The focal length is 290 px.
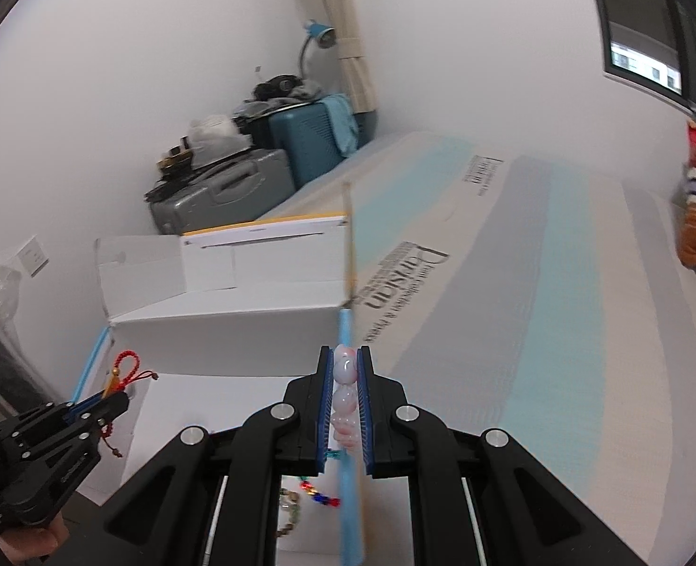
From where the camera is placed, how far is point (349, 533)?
0.131 m

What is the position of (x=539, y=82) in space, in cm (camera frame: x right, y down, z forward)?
(68.2, -71.8, 67.7)

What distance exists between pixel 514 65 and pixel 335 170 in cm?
80.2

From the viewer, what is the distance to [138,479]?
0.042 m

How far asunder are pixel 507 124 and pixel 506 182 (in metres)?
0.331

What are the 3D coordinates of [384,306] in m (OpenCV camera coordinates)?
(0.057, 0.037, 0.449)

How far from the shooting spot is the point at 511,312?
0.402m

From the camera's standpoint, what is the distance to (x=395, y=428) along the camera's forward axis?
72 mm

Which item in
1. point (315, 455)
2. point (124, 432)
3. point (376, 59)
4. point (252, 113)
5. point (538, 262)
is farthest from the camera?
point (376, 59)

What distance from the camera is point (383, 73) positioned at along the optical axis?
3.248 feet

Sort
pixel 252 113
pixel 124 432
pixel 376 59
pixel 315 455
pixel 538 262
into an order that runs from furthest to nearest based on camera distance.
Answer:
pixel 376 59 > pixel 252 113 > pixel 538 262 > pixel 124 432 > pixel 315 455

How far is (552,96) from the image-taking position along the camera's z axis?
68.1 centimetres

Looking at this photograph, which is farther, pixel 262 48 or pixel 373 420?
pixel 262 48

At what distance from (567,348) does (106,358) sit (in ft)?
2.138

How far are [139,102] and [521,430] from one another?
1.210m

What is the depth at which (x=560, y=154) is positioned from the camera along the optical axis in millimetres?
785

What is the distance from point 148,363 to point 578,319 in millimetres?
688

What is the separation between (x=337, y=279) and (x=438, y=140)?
82.3 centimetres

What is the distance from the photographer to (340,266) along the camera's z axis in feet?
1.663

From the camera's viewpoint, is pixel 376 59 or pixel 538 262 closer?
pixel 538 262

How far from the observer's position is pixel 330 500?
23.2 centimetres

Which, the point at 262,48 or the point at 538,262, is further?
the point at 262,48

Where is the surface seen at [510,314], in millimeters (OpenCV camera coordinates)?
(252, 49, 399)
